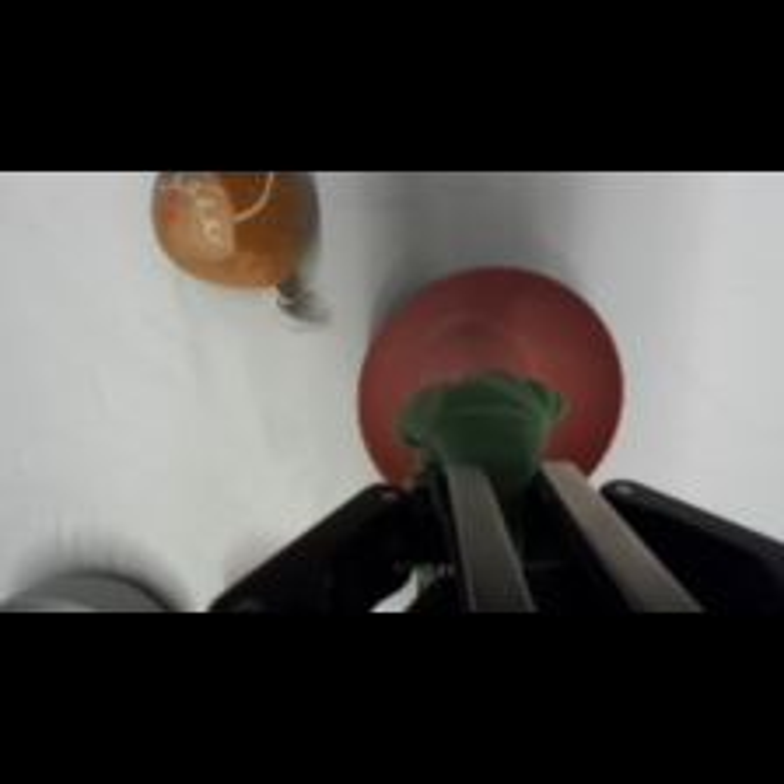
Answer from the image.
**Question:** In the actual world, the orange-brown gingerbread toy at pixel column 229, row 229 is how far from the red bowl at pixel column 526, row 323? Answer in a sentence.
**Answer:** The straight-line distance between the orange-brown gingerbread toy at pixel column 229, row 229 and the red bowl at pixel column 526, row 323 is 20.2 centimetres.

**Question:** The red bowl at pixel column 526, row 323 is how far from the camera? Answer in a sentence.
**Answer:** The camera is separated from the red bowl at pixel column 526, row 323 by 30.2 centimetres.

